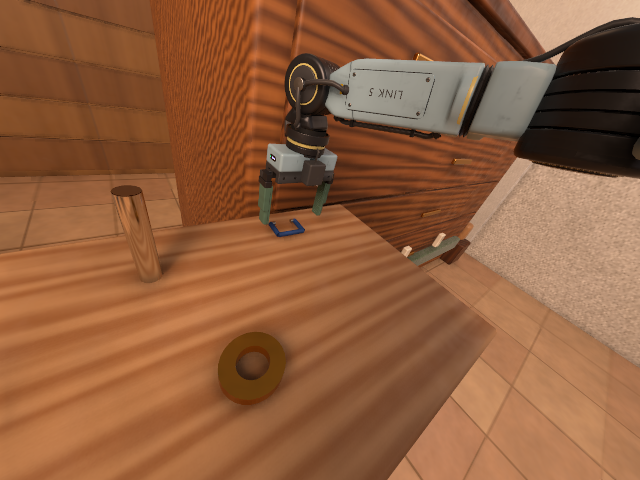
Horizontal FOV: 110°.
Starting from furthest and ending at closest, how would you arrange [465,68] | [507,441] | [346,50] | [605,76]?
[507,441]
[346,50]
[465,68]
[605,76]

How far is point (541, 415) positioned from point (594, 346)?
3.263 ft

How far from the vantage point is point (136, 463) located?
0.178m

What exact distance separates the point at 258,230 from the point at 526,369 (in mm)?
1761

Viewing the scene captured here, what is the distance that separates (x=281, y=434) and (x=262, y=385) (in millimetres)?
45

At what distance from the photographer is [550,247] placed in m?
1.771

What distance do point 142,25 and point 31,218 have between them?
1.418 m

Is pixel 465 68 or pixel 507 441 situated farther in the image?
pixel 507 441

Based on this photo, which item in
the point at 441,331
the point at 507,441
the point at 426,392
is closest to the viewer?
the point at 426,392

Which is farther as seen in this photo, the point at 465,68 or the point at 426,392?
the point at 426,392

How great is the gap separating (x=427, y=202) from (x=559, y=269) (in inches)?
60.48

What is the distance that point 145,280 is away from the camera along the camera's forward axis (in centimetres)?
30.0

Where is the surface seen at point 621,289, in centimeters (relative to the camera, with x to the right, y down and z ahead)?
(204.5, 33.6, 153.8)

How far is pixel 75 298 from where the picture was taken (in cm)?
26.6

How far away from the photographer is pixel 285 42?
0.387 m

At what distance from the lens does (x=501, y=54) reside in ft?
2.503

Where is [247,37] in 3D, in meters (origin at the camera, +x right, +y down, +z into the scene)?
(-0.119, -0.332, 0.371)

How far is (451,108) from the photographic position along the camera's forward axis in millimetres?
232

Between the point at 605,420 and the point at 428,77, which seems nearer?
the point at 428,77

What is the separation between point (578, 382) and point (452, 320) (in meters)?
1.754

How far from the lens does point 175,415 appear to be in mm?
206

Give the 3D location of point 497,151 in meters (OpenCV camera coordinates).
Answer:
(0.976, -0.487, 1.247)

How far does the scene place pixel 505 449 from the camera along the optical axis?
38.02 inches
